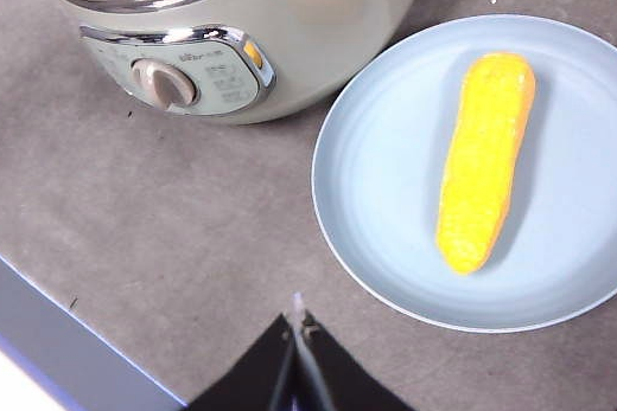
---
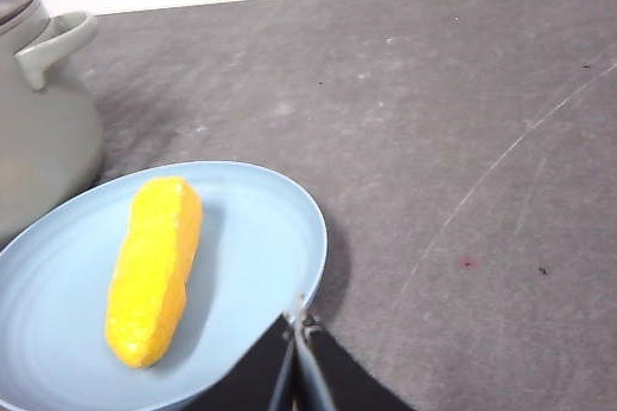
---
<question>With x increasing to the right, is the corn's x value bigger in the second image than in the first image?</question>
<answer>no</answer>
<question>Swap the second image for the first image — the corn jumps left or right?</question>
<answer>right</answer>
